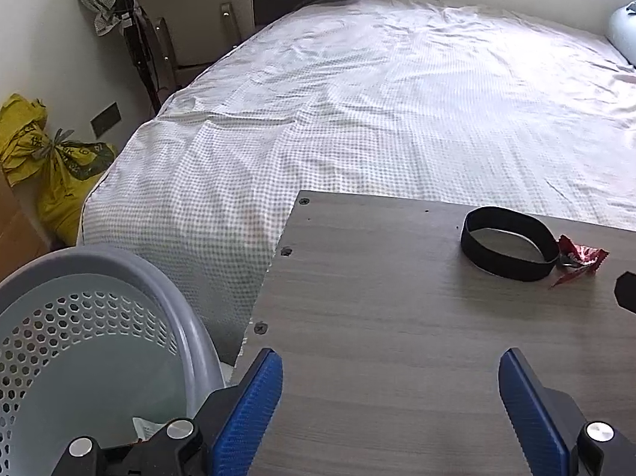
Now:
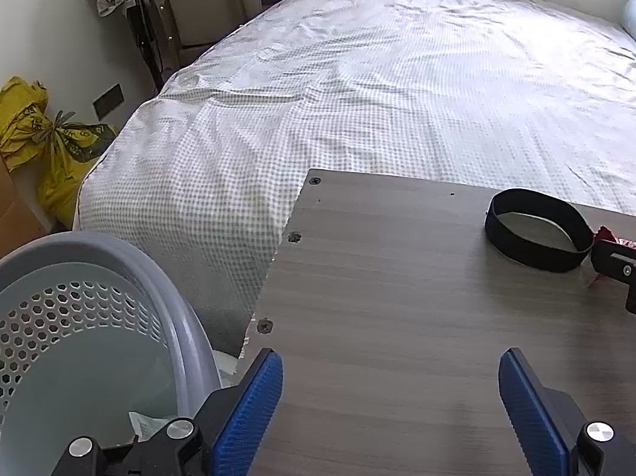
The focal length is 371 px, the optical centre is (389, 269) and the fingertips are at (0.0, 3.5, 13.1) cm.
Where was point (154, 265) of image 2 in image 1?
[162, 275]
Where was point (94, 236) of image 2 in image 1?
[104, 249]
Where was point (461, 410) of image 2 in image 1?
[449, 412]
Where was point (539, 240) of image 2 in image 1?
[509, 253]
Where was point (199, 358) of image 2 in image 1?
[206, 362]
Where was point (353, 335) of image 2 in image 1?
[340, 335]
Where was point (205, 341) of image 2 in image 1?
[210, 345]
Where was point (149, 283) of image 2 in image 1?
[159, 291]
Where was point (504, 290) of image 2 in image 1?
[477, 295]
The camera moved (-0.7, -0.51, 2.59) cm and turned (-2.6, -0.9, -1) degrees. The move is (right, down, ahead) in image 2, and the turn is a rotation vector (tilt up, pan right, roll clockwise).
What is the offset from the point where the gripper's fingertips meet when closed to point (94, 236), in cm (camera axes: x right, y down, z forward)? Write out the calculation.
Match in image 1: (104, 249)
Lens distortion: too large to triangulate
Depth ≈ 17.0 cm
Right of the camera ≈ -17.9 cm
Down from the camera ≈ -2.0 cm
From the fingertips = (right, down, depth) - fingertips = (-17.9, -2.0, 17.0) - (0.0, 3.5, 13.1) = (-17.9, -5.5, 3.9) cm
Is that point where the fingertips would close? no
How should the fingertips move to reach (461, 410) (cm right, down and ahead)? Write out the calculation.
Match in image 1: (449, 412)
Lens distortion: too large to triangulate
Depth ≈ 15.2 cm
Right of the camera ≈ 3.1 cm
Down from the camera ≈ 6.2 cm
From the fingertips = (right, down, depth) - fingertips = (3.1, 6.2, 15.2) - (0.0, 3.5, 13.1) = (3.1, 2.7, 2.1) cm
Is that point where the fingertips would close? no
